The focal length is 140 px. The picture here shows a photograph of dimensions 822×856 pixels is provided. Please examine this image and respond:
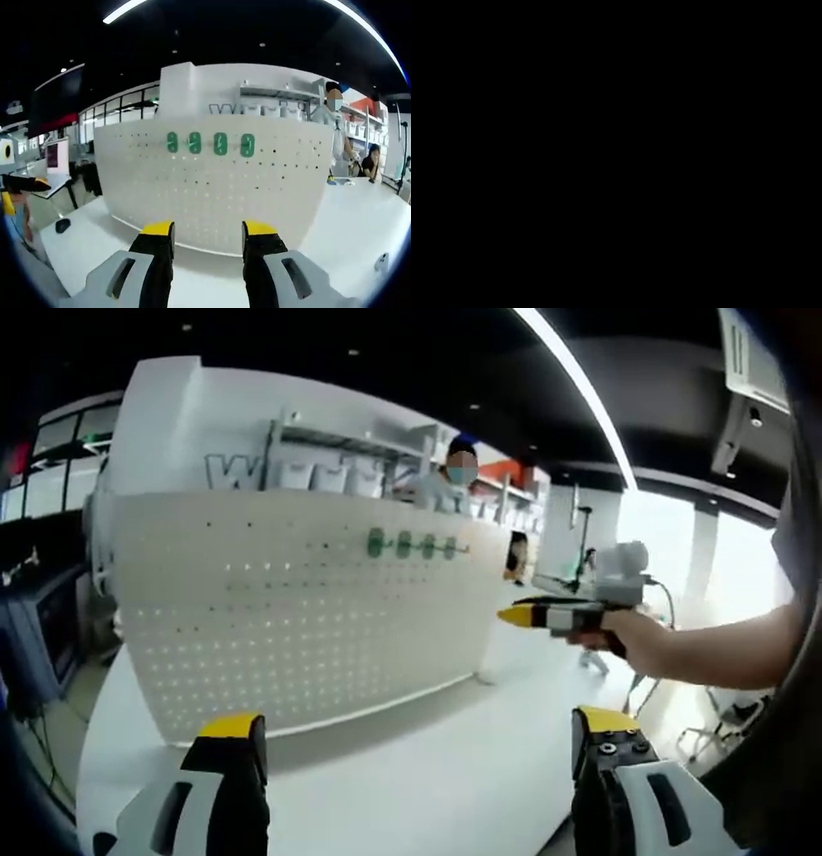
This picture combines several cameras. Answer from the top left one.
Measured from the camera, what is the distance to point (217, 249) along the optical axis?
32.2 centimetres

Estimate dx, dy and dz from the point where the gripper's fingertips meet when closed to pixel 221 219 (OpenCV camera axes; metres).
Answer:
(0.020, 0.087, 0.167)

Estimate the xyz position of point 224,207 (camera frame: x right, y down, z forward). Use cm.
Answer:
(3.5, 10.7, 28.6)

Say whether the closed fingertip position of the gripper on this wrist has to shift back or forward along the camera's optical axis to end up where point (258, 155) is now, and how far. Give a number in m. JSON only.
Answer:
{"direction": "forward", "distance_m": 0.116}

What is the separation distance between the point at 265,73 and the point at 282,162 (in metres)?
2.807

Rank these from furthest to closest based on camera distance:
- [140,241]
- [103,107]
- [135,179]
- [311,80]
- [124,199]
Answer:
[103,107]
[311,80]
[124,199]
[135,179]
[140,241]

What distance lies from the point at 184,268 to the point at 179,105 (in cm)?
270.5

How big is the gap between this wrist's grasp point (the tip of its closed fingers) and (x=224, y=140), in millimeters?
157

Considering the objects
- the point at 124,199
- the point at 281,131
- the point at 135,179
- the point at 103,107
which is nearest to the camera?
the point at 281,131

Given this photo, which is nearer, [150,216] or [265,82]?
[150,216]

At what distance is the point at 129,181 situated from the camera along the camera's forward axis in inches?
13.74

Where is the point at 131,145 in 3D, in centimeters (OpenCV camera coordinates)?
(-20.1, -3.6, 31.7)

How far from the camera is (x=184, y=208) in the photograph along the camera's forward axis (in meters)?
0.314

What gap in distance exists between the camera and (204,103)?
2664mm

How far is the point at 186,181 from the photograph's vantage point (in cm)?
29.5

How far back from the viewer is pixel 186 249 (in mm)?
341

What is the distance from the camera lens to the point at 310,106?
2.041 meters

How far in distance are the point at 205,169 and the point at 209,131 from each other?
0.256 ft

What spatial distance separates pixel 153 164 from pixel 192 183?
10.7cm

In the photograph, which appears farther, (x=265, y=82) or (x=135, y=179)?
(x=265, y=82)

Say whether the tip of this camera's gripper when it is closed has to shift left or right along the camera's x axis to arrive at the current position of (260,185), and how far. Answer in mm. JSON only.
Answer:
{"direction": "right", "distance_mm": 95}

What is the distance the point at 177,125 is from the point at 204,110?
8.517 ft

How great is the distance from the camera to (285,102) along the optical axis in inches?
87.06

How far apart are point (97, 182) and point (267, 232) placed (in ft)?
9.660

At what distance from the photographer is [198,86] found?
8.551ft

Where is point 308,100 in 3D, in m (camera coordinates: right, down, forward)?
(2.008, -1.155, 1.982)

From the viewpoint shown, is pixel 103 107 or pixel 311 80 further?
pixel 103 107
